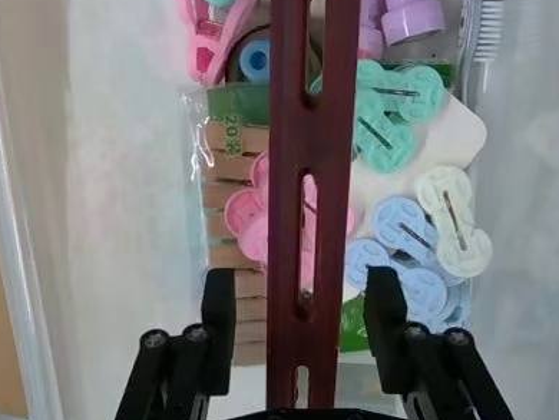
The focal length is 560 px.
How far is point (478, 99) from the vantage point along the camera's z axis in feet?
0.892

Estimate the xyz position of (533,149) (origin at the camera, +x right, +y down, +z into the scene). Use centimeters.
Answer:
(12.2, -2.9, 27.3)

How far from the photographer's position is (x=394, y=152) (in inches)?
10.00

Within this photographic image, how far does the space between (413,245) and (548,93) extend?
0.093 meters

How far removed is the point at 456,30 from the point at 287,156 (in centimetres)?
16.8

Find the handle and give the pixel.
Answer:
(316, 46)

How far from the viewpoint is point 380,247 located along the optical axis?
0.875 feet

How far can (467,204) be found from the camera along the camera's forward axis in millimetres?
262

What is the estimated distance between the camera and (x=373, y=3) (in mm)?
259

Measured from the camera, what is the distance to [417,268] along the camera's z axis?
26.6cm

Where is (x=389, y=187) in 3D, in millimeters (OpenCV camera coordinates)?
(51, -11, 264)

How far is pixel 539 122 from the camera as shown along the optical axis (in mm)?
269

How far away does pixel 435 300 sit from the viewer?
0.878ft
